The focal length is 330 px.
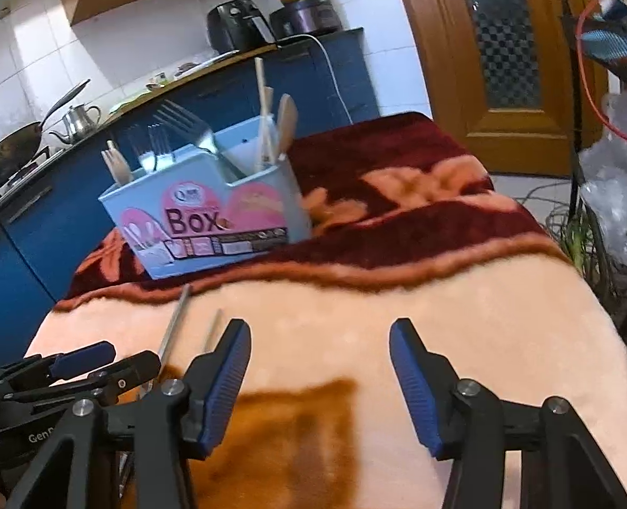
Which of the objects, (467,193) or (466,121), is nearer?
(467,193)

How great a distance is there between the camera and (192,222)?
0.904 ft

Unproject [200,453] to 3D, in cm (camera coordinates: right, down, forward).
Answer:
(-2.8, 4.9, 6.5)

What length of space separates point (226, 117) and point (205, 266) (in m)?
0.797

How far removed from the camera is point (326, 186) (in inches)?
14.10

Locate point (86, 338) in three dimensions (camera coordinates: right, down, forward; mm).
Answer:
(-241, 91, 273)

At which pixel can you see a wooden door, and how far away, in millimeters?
[491,10], 846 millimeters

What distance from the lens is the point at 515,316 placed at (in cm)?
15.4

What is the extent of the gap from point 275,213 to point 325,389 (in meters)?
0.159

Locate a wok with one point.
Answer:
(7, 152)

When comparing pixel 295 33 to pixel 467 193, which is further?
pixel 295 33

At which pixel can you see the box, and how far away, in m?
(207, 215), 0.271 m

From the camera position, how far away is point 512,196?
1172mm

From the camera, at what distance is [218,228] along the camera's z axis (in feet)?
0.915

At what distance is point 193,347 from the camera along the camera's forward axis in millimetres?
221

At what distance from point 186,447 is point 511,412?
85 mm

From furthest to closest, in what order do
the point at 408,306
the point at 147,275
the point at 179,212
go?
the point at 147,275 > the point at 179,212 > the point at 408,306

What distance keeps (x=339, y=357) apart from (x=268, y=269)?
4.49 inches

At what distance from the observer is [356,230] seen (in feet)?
0.883

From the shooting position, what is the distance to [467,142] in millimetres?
1295
